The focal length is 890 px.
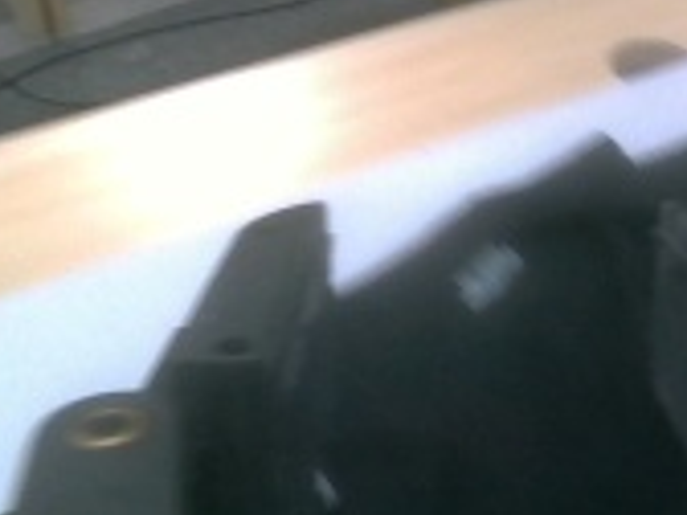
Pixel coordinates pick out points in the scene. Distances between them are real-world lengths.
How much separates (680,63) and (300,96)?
0.189 m

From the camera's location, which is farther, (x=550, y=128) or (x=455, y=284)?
(x=550, y=128)

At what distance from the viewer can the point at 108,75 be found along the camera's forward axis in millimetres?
1435

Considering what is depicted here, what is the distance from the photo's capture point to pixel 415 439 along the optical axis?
252 millimetres

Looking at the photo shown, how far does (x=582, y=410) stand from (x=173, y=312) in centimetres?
13.0

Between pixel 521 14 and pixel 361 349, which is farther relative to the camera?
pixel 521 14

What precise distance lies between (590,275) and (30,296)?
7.13 inches

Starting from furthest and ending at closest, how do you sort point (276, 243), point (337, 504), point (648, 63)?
point (648, 63) → point (337, 504) → point (276, 243)

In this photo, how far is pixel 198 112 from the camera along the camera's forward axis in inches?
15.12

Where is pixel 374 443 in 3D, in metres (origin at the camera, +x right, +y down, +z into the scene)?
(0.009, 0.052, 0.251)

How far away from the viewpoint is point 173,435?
0.223 feet

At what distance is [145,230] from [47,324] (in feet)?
0.214

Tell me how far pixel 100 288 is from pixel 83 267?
0.035 meters

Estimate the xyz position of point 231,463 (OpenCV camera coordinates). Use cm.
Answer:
(-0.9, 1.7, 7.4)

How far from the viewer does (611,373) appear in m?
0.269

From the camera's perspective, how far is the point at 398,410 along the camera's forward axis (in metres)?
0.259

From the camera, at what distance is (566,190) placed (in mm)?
312

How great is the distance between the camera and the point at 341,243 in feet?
1.011

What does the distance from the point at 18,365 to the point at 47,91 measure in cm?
122.1

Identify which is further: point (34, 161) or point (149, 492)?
point (34, 161)

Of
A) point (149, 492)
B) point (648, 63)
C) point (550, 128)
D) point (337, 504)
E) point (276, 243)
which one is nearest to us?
point (149, 492)

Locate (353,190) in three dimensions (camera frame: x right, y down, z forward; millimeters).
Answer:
(4, -25, 326)

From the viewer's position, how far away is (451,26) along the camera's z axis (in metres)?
0.437
